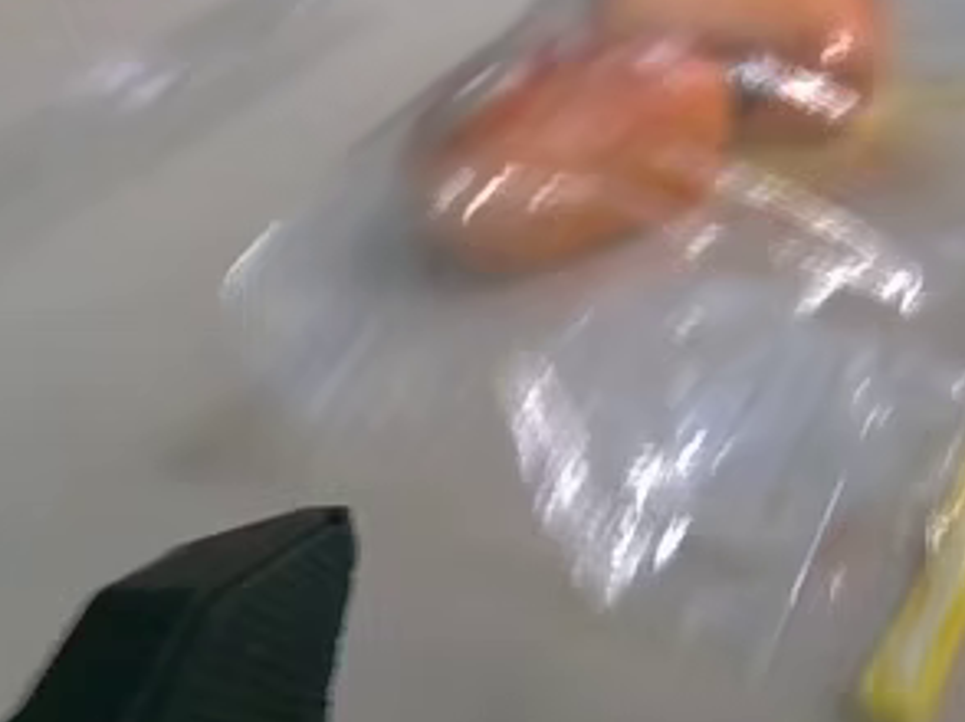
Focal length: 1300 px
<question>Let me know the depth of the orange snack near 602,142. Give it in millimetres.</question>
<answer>280 mm.</answer>
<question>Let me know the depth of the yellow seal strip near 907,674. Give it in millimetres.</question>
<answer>191 mm.</answer>
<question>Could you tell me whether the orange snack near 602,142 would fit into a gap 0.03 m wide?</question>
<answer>no</answer>
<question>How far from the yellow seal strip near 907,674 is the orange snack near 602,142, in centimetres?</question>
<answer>~14.3 cm</answer>
